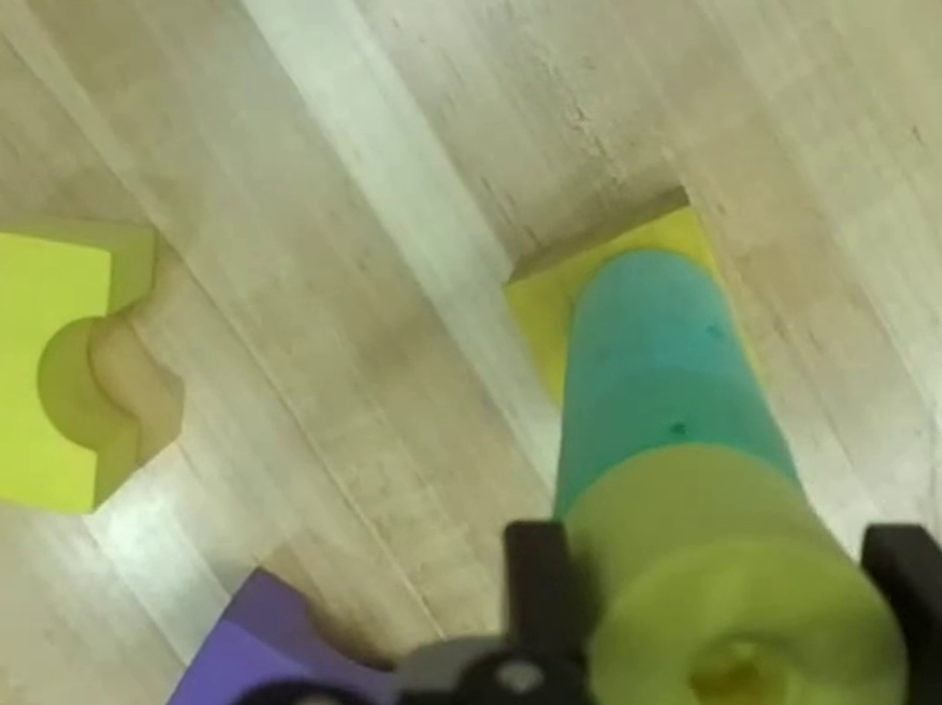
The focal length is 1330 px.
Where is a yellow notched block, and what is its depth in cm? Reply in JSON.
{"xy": [15, 398], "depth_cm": 36.5}
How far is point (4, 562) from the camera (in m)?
0.424
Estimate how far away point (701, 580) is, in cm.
14.4
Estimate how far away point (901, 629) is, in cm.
15.3
